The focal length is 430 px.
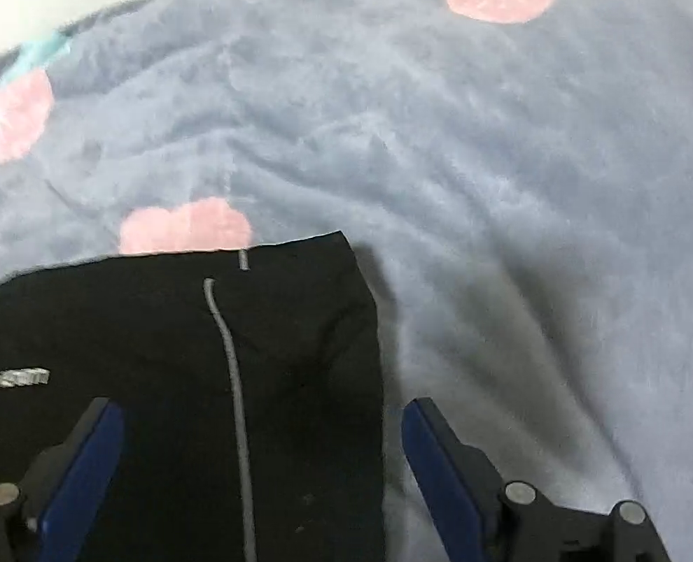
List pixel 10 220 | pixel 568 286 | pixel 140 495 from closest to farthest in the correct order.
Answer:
pixel 140 495
pixel 568 286
pixel 10 220

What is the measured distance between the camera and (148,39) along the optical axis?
495 millimetres

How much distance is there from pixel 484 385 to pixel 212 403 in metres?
0.176

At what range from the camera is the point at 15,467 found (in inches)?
7.06

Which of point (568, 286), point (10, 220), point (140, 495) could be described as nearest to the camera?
point (140, 495)

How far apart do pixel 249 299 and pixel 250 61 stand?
31.3 cm

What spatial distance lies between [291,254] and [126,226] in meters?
0.205

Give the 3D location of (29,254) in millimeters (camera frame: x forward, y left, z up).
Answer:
(413, 376, 37)

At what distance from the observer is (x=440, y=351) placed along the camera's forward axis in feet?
0.933

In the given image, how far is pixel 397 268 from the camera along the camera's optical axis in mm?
314

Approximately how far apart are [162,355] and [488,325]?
0.217 meters

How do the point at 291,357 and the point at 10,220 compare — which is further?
the point at 10,220

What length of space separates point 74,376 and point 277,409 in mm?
134

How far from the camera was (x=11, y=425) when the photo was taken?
195 millimetres

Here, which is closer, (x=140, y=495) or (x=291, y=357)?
(x=140, y=495)

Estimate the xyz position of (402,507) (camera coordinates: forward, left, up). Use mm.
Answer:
(245, -41, -141)

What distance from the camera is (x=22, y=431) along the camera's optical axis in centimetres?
19.5

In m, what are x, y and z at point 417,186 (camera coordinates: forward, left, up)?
(0.333, -0.058, 0.074)

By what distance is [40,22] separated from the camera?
1.786 ft

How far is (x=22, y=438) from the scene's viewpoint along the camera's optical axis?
192mm

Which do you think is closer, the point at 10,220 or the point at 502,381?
the point at 502,381

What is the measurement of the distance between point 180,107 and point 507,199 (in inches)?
14.44

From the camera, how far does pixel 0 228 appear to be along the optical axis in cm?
44.3
